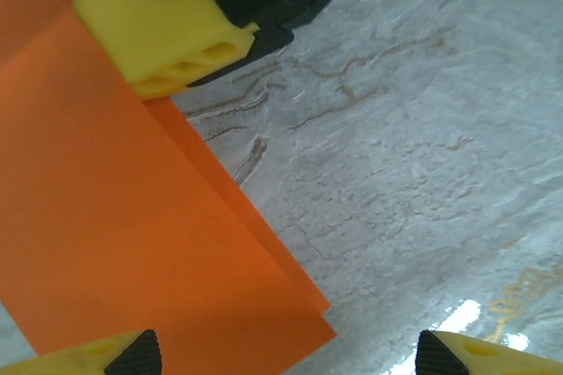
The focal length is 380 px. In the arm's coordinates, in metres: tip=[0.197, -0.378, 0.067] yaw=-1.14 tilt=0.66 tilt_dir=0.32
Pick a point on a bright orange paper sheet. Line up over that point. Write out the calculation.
Bright orange paper sheet: at (103, 236)
Going straight down, the gripper lands at: (283, 344)
Gap right in the image ≈ -0.056 m
Gap up in the image ≈ 0.031 m
Image right, in the arm's axes = (cos(yaw), sin(yaw)) = (cos(-1.14), sin(-1.14)) = (0.418, -0.909)
Image up, in the arm's axes = (-sin(yaw), cos(yaw)) = (0.909, 0.418)
Move = gap right * image right + gap up * image up = -0.056 * (0.418, -0.909) + 0.031 * (0.909, 0.418) = (0.005, 0.064) m
Target = tip + move = (0.197, -0.378) + (0.005, 0.064) = (0.202, -0.314) m
Length of the move = sqrt(0.005^2 + 0.064^2) = 0.064 m
Lined up already (within 0.02 m)? 0.064 >= 0.02, so no
